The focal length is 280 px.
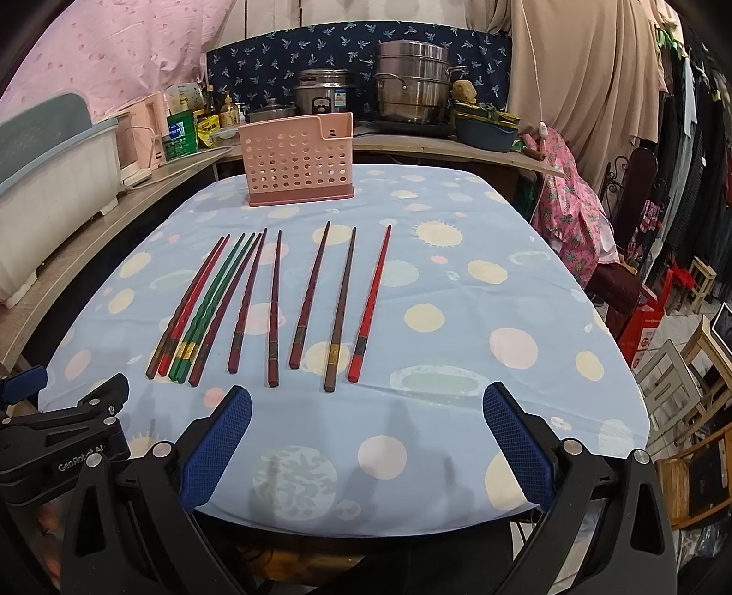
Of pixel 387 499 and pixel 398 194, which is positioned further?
pixel 398 194

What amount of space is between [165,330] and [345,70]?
3.544ft

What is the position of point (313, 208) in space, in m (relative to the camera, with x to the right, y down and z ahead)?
(-0.082, -0.139, 0.429)

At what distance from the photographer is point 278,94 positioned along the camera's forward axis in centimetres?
107.5

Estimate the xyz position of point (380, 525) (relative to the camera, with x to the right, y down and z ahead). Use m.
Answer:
(0.008, 0.128, 0.123)

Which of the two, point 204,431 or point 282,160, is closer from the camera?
point 204,431

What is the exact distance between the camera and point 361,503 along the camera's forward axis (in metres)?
0.133

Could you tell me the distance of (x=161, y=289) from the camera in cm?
28.7

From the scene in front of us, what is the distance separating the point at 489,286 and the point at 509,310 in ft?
0.125

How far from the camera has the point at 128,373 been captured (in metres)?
0.193

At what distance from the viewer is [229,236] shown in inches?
14.68

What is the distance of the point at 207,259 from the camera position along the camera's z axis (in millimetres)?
330

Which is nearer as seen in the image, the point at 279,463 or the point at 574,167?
the point at 279,463

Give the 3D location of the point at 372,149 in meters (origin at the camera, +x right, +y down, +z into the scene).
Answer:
(0.017, -0.414, 0.728)

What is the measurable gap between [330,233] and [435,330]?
200 millimetres

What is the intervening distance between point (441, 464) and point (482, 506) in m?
0.039

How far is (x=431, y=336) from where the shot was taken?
0.762ft

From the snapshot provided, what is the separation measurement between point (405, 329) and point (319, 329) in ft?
0.241

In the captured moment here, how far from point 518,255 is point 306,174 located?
0.346 metres

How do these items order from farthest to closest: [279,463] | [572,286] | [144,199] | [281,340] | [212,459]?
[144,199], [572,286], [281,340], [279,463], [212,459]

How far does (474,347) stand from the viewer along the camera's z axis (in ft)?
0.725

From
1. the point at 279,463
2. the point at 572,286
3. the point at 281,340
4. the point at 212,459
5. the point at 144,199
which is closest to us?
the point at 212,459

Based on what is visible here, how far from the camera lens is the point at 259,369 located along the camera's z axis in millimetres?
207
